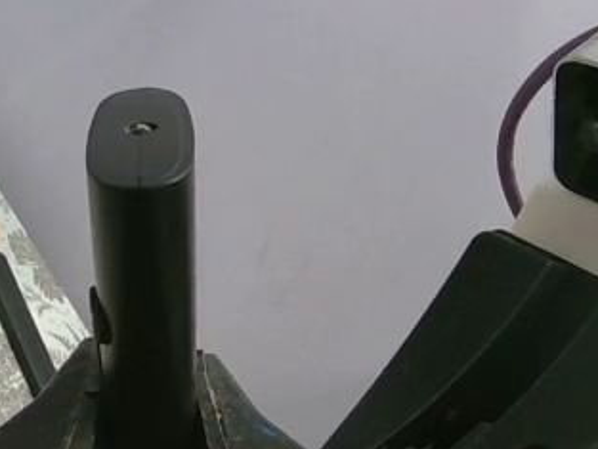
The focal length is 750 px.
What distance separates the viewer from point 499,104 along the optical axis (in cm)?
75.9

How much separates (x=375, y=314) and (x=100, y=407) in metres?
0.692

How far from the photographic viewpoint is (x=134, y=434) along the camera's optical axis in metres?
0.098

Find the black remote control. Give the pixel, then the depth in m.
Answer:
(142,287), 0.087 m

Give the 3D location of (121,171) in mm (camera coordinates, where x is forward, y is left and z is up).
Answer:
(84, 20, 6)

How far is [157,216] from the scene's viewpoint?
0.084 meters

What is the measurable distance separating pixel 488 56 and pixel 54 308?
48.3cm

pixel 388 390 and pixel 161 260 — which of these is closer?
pixel 161 260

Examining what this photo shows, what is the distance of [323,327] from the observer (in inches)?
31.10

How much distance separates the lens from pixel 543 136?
0.760 metres

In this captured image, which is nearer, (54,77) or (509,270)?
(509,270)

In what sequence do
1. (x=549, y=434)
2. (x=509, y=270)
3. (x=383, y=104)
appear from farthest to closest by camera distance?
(x=383, y=104), (x=509, y=270), (x=549, y=434)

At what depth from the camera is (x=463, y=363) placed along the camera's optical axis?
0.182 m

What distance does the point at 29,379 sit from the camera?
1.961 ft

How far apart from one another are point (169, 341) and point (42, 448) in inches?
0.80

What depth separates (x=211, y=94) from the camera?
30.94 inches

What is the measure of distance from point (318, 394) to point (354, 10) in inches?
15.33

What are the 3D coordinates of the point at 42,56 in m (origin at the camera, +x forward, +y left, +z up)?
(0.801, 0.280, 0.186)
